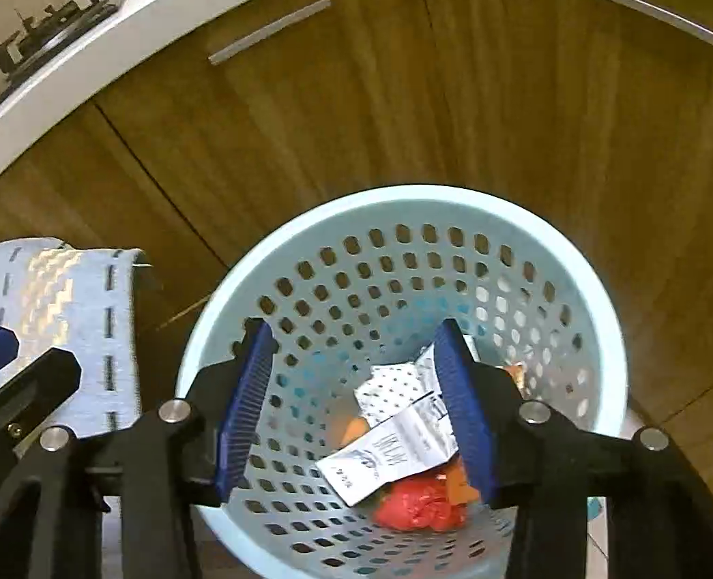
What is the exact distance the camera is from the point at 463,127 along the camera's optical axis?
0.596 meters

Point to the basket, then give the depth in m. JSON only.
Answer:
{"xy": [542, 241], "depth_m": 0.237}

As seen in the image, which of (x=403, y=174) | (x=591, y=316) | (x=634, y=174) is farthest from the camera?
(x=403, y=174)

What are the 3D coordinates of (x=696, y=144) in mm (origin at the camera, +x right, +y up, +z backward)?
(306, 116, -268)

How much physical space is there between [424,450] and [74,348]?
0.260 m

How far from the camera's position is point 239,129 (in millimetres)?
446

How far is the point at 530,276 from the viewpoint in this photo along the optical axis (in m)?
0.269

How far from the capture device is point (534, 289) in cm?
27.1

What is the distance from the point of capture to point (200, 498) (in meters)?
0.069

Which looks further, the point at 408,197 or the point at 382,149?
the point at 382,149

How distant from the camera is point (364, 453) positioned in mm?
362

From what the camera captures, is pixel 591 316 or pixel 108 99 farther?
pixel 108 99

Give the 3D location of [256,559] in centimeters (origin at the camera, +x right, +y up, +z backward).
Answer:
(-5.2, -14.6, -18.6)

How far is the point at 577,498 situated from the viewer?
58 millimetres

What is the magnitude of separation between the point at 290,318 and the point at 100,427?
0.181m

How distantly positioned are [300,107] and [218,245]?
216 millimetres

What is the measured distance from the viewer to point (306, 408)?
1.267 ft

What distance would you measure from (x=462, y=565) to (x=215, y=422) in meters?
0.165
